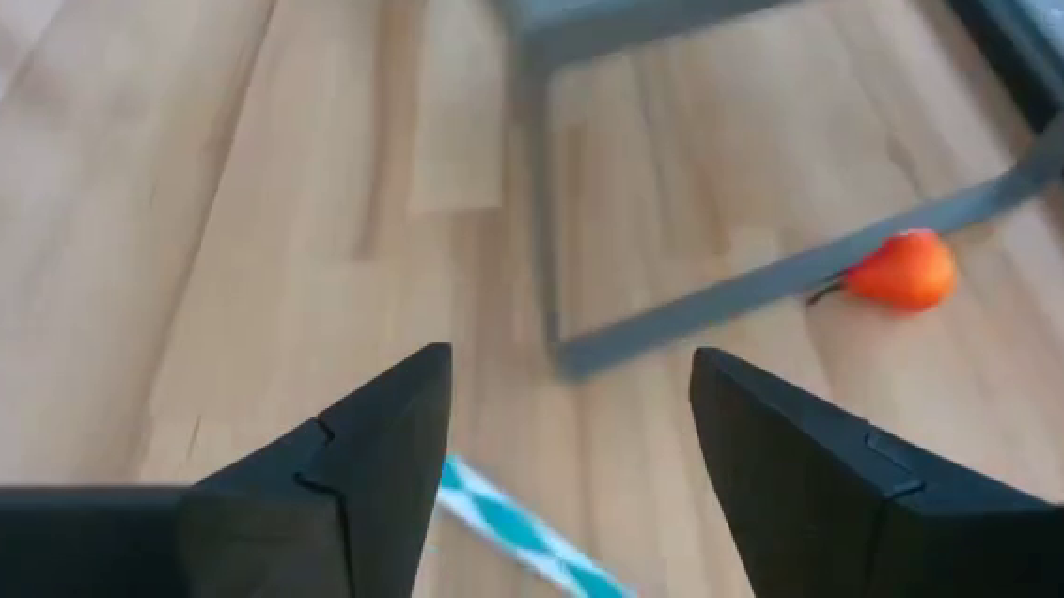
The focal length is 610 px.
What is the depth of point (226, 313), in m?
0.249
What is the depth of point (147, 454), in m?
0.218
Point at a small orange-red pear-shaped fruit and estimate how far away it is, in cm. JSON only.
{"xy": [905, 277], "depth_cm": 22.3}
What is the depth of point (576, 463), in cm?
21.1
